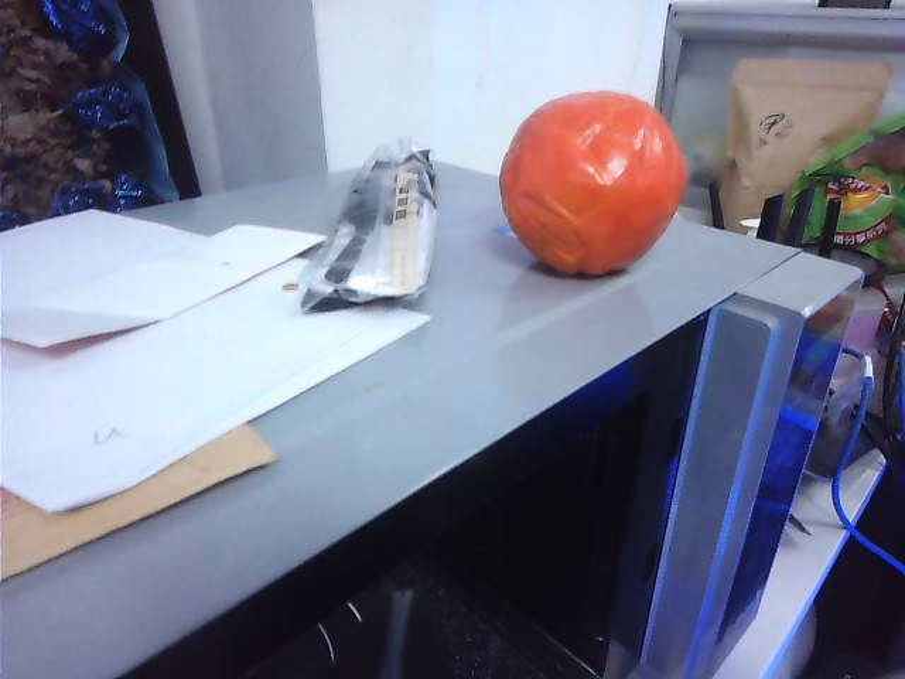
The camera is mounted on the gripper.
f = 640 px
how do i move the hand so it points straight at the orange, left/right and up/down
right 0.057 meters / up 0.015 meters
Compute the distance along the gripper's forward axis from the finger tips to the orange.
0.175 meters
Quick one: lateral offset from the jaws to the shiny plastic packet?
left 0.037 meters
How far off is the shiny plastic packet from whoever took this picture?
0.301 meters
